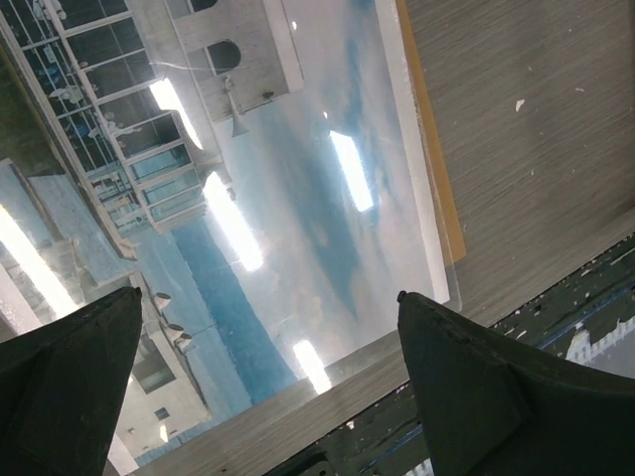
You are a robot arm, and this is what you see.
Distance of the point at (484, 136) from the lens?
About 357 millimeters.
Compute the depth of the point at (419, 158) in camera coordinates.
It's roughly 334 millimeters from the lens.
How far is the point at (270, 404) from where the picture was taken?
Roughly 347 millimeters from the viewpoint.
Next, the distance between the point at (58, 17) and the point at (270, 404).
approx 298 millimeters
